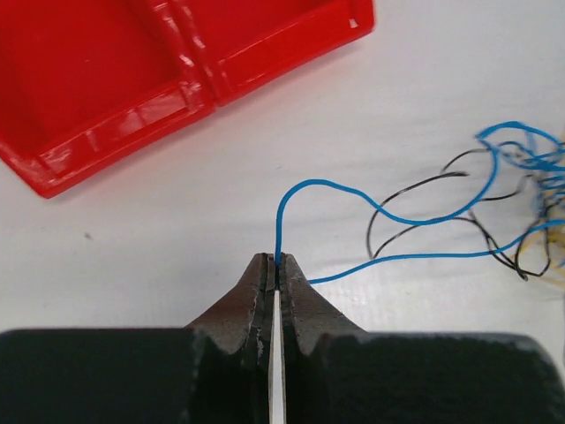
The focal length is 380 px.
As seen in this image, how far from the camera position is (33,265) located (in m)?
0.250

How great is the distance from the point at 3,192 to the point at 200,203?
136mm

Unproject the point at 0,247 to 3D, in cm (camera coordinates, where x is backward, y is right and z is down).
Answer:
(-25.2, -18.8, 2.4)

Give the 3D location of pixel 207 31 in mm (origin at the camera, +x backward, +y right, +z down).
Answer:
(-282, -55, -133)

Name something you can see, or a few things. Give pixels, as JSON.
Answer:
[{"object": "blue strand", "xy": [318, 182]}]

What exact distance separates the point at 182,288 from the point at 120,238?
54mm

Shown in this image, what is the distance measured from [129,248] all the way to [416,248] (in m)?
0.191

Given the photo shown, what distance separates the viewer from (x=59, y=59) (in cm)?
27.7

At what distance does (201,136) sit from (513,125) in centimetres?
22.5

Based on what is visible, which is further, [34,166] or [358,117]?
[358,117]

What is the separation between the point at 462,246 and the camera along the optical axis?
0.845 feet

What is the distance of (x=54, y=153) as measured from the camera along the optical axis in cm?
21.9

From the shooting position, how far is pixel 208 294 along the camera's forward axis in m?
0.248

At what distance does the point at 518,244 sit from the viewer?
25.9cm

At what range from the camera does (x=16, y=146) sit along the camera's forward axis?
0.213 m

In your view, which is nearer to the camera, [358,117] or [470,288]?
[470,288]

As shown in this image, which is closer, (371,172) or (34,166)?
(34,166)

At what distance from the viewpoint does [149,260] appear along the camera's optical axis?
0.827ft
